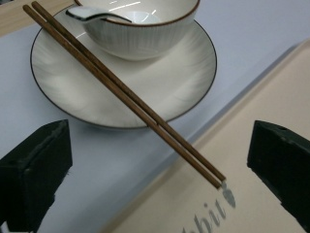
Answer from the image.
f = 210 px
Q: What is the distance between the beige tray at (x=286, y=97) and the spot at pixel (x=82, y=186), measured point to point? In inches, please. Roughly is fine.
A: 9 in.
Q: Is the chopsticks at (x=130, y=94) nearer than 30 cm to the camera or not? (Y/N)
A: Y.
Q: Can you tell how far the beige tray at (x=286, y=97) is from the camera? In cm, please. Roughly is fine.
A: 24 cm.
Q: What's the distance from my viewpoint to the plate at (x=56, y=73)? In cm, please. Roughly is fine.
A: 20 cm.
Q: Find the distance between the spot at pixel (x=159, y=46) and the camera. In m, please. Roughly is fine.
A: 0.18 m.
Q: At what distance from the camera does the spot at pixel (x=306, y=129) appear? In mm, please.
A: 222 mm.
